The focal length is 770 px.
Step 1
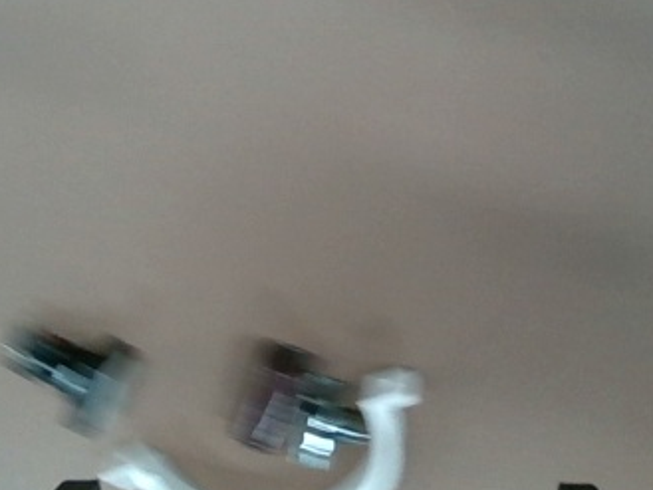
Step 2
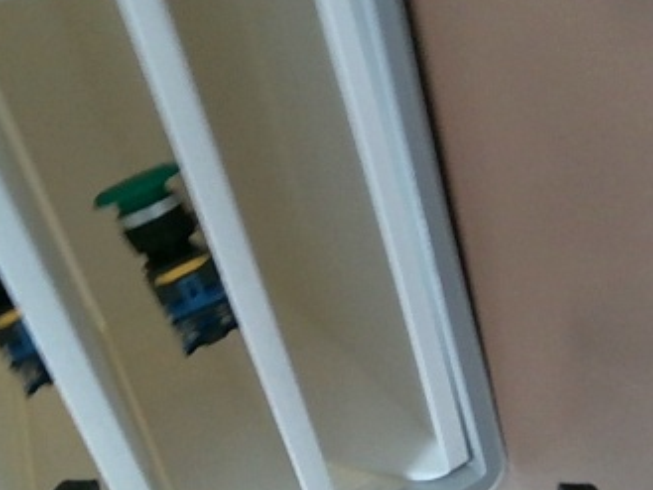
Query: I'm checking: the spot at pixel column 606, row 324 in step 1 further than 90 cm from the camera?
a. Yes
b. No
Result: b. No
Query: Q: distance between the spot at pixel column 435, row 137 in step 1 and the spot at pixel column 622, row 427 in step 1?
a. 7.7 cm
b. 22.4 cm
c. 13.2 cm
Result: b. 22.4 cm
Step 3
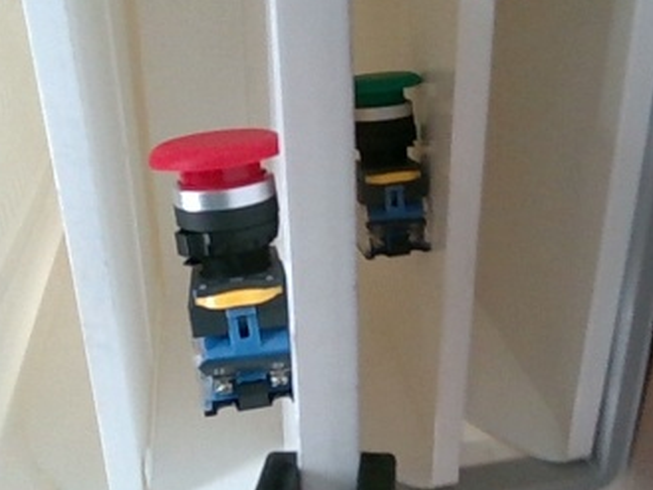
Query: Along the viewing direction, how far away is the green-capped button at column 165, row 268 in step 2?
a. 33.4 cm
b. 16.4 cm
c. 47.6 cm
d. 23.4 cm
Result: a. 33.4 cm
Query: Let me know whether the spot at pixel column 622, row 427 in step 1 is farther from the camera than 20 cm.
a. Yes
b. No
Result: a. Yes
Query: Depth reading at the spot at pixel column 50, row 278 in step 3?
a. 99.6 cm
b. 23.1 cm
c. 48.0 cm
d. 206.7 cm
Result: c. 48.0 cm
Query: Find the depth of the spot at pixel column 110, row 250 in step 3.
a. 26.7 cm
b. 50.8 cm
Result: a. 26.7 cm
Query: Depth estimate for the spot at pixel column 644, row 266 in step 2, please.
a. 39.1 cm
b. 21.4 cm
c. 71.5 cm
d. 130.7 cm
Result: b. 21.4 cm
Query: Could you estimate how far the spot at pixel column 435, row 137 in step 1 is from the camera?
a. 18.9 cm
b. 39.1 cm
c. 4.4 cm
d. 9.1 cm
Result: b. 39.1 cm
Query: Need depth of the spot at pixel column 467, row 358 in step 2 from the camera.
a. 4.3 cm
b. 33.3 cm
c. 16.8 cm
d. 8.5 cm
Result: b. 33.3 cm
